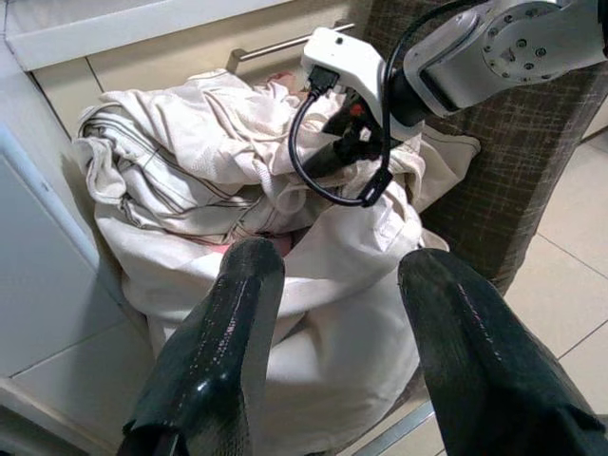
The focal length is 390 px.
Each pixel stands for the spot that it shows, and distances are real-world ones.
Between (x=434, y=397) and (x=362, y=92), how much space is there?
0.25 m

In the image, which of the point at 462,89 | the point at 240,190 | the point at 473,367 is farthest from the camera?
the point at 240,190

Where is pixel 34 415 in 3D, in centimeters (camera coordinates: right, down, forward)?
(-25.3, 17.5, 35.5)

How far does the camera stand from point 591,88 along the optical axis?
36.0 centimetres

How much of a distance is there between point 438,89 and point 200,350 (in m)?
0.26

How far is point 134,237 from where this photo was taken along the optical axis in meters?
0.32

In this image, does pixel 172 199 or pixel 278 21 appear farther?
pixel 278 21

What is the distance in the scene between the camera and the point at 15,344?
320 millimetres

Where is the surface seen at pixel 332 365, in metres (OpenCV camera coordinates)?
(0.021, 0.112, 0.311)

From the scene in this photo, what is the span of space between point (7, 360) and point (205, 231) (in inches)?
7.64

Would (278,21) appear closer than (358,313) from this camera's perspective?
No

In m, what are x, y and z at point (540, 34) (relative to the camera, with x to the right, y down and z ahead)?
(0.133, -0.110, 0.218)

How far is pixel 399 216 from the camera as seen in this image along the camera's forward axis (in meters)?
0.33

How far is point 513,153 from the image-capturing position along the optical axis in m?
0.43

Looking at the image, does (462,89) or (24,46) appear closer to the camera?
(462,89)

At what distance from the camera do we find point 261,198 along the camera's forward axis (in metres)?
0.38

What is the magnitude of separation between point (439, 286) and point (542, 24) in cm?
21.2

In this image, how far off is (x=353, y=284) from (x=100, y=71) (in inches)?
14.79

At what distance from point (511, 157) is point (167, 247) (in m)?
0.38

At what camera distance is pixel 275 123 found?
1.445 ft

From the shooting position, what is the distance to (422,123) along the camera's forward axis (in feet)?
1.01

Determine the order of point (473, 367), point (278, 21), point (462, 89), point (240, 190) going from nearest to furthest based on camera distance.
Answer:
point (473, 367)
point (462, 89)
point (240, 190)
point (278, 21)

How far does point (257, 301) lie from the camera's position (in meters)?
0.07
